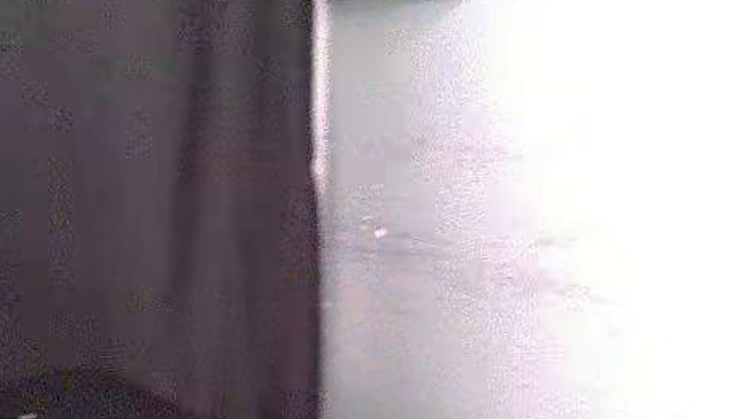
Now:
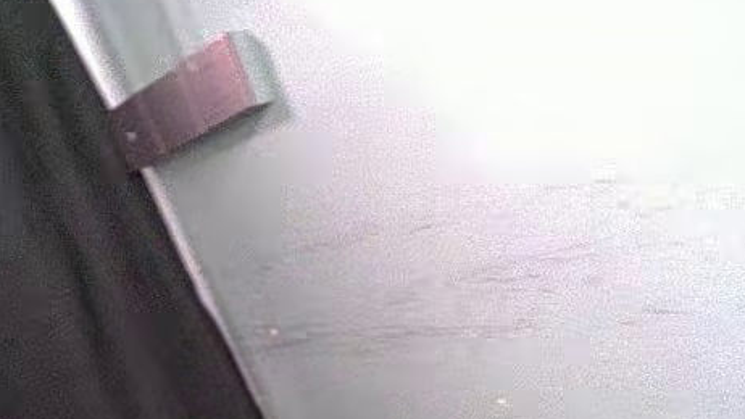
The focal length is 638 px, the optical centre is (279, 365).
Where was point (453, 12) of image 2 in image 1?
out of view
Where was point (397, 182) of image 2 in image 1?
[620, 103]
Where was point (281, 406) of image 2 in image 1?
[344, 319]
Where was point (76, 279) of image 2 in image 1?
[194, 85]
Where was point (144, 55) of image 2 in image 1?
out of view
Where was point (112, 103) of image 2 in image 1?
out of view
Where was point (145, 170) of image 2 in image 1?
out of view
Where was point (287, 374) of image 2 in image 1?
[370, 286]
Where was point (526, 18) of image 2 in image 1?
out of view
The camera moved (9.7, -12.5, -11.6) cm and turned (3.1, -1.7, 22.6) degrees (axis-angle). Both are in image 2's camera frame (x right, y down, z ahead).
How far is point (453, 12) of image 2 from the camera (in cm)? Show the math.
In image 1: out of view, so can't triangulate
Depth: about 62.1 cm
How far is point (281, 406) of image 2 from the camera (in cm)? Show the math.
In image 1: (344, 319)
Lens distortion: small
Without the rotation = (344, 319) rotated by (-3.1, 1.7, -22.6) degrees = (346, 328)
Shift in y = 328 - 406 = -78 px
Pixels from centre = 328 - 365 = -37 px
Depth = (focal length * move down - pixels from centre * move ahead) / shift = (638 * (-12.5) - (-37) * (-11.6)) / (-78) = (-7975 - 429.2) / (-78) = -8404.2 / (-78) = 107.7 cm
